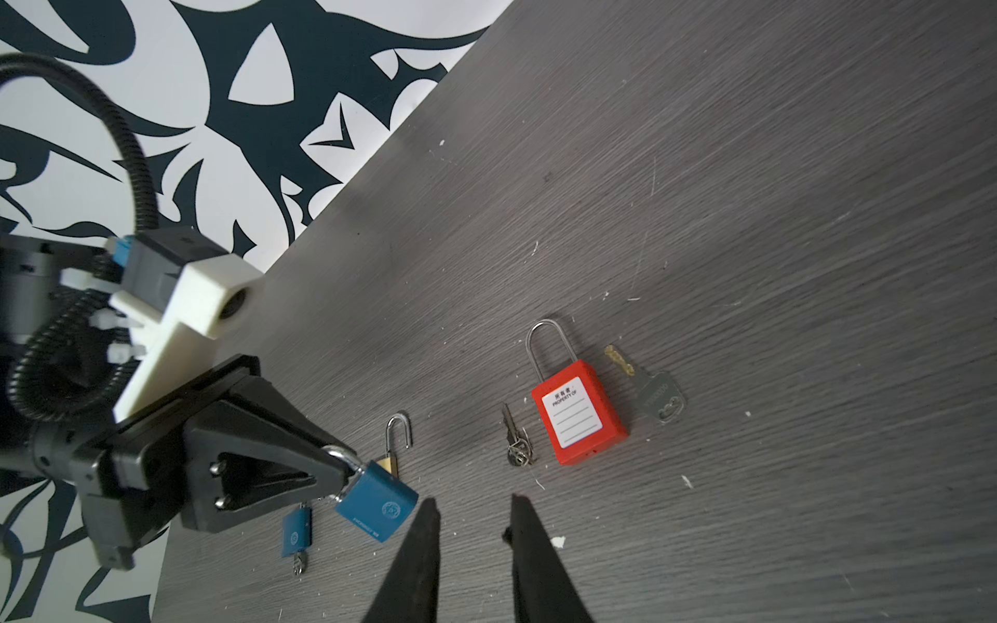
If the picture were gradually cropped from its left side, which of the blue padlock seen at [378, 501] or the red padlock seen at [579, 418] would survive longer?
the red padlock

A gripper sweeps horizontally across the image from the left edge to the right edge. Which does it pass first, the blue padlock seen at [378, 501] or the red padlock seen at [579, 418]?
the blue padlock

